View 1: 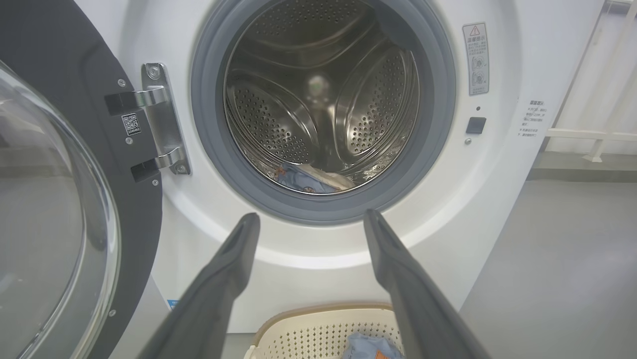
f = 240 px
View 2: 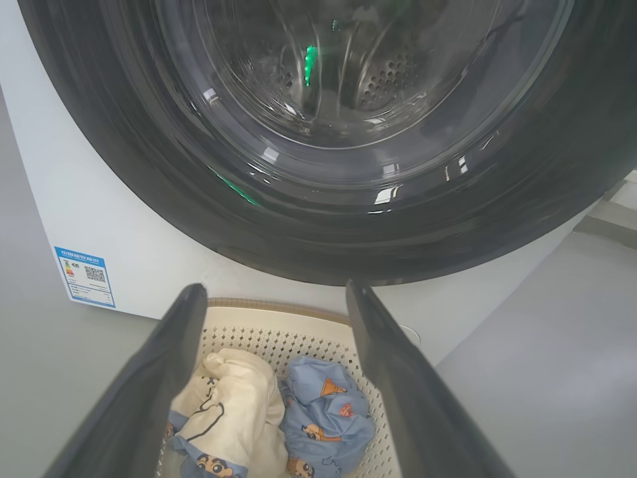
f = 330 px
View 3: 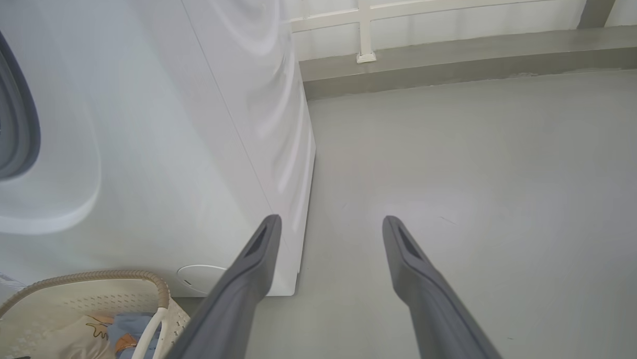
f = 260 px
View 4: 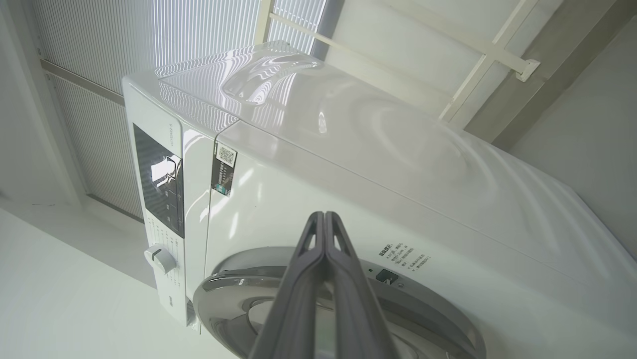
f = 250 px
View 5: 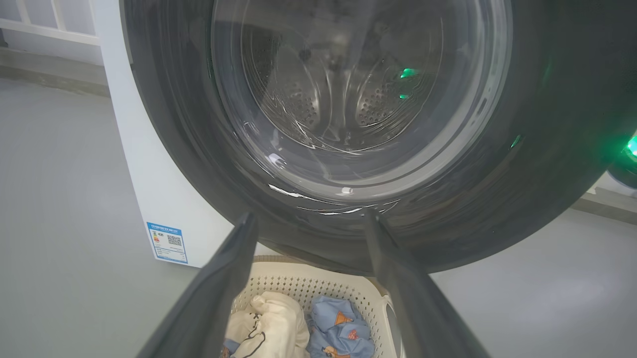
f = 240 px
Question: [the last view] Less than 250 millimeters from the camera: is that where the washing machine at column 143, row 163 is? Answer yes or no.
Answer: No.

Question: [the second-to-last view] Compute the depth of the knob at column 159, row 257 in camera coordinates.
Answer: 410 millimeters.

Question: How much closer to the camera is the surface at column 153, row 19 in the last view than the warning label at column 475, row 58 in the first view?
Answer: 40 millimeters.

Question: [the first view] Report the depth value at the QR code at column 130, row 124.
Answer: 248 millimeters.

